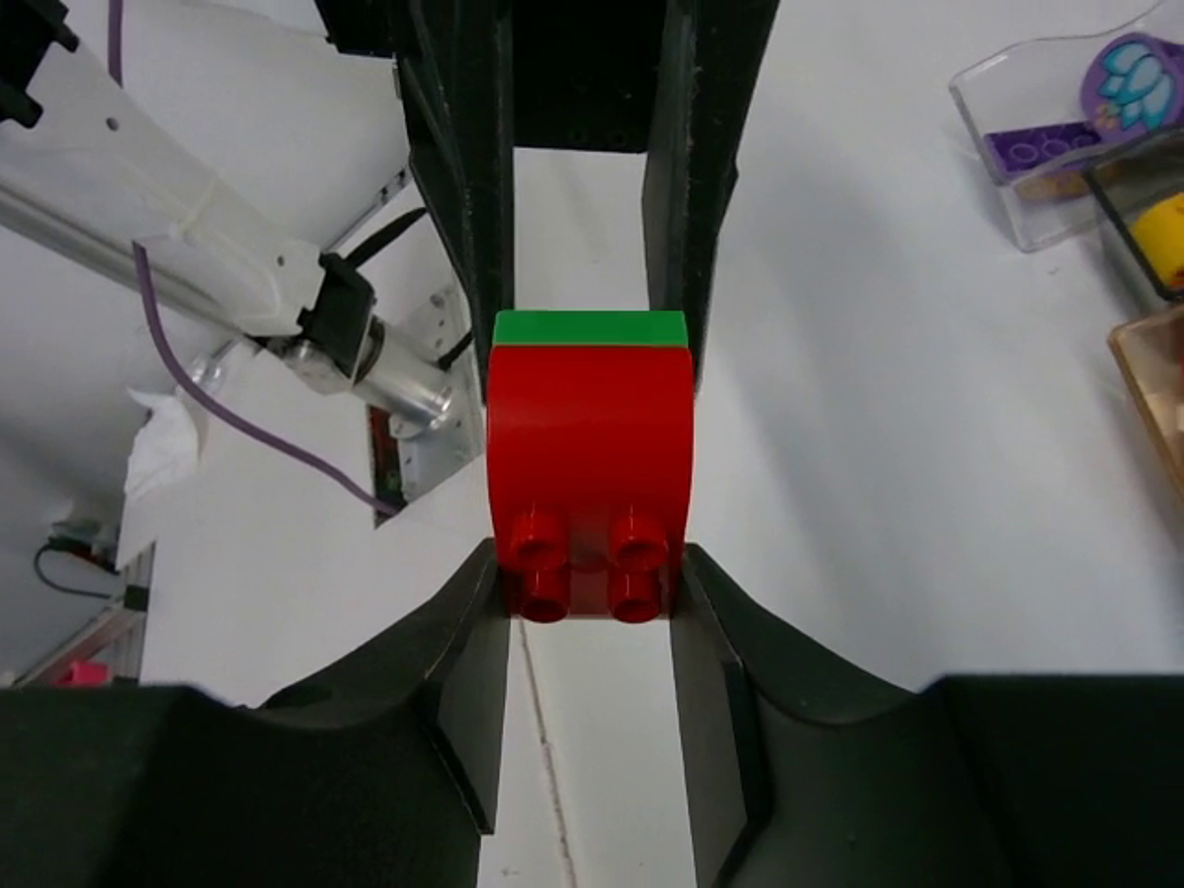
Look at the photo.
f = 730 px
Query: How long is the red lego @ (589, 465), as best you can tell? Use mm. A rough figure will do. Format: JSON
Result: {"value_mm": 54}
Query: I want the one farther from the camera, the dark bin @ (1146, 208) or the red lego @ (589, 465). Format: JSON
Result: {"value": "dark bin"}
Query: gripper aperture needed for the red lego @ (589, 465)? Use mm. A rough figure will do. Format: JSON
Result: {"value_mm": 30}
